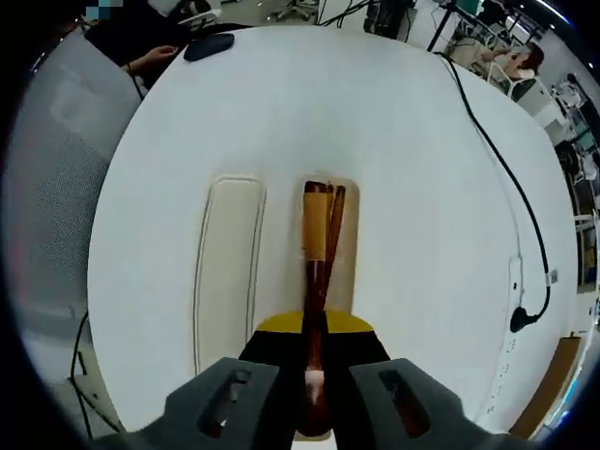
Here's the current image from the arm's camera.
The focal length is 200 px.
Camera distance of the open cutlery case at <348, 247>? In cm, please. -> Approximately 15.8 centimetres.
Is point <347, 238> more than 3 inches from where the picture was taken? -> Yep.
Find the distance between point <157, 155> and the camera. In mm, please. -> Approximately 193 millimetres.
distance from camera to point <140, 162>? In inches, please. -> Approximately 7.6 inches.
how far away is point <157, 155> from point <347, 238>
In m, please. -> Approximately 0.234 metres.
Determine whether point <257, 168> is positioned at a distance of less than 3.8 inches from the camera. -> Nope.
